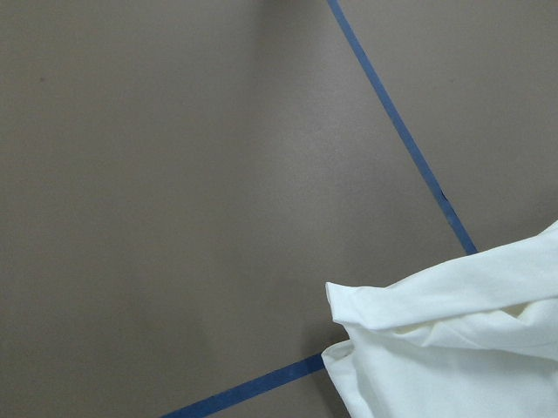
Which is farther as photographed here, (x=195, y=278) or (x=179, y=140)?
(x=179, y=140)

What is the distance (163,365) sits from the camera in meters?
0.264

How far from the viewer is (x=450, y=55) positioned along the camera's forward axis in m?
0.395

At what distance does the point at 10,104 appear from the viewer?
32.5 cm

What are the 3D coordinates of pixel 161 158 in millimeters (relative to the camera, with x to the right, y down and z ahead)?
(-93, -42, 320)

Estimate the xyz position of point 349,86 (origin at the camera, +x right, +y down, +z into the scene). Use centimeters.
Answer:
(6.3, -11.3, 36.7)

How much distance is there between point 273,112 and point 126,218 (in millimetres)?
148

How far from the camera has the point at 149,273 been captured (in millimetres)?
286

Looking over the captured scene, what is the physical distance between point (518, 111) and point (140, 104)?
0.340 m

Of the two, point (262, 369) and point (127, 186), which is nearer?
point (262, 369)

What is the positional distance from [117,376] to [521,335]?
0.878 ft

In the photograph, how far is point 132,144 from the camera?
0.322m

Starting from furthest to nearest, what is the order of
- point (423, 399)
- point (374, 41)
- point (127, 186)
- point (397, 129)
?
point (374, 41) > point (397, 129) > point (127, 186) > point (423, 399)

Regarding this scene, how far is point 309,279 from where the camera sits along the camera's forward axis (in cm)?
29.6

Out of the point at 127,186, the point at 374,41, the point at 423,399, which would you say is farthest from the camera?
the point at 374,41

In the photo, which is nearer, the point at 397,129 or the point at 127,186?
the point at 127,186

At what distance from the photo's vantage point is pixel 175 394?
10.18 inches

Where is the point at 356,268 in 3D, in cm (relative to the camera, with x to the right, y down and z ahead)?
(5.7, 4.3, 30.3)

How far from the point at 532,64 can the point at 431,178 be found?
0.606 feet

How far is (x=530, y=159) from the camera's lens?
0.357 m

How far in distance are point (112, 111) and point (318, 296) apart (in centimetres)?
22.2

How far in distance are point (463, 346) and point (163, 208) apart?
0.232 meters

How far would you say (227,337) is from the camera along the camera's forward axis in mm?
275
